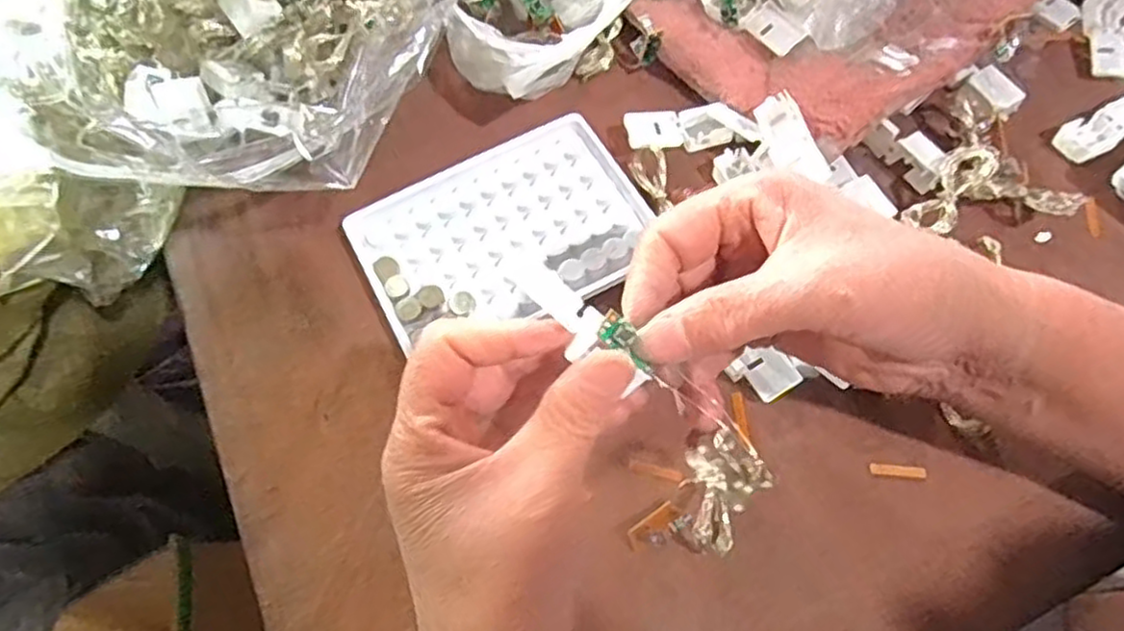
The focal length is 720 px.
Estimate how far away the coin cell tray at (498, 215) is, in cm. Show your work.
Endpoints: (375, 300), (631, 181)
True span ≈ 13.4 cm
Span in the image = sqrt((631 - 375)^2 + (300 - 181)^2) = 282 px
Distance = focal length * true span / span in the image = 720 * 13.4 / 282 = 34.2 cm
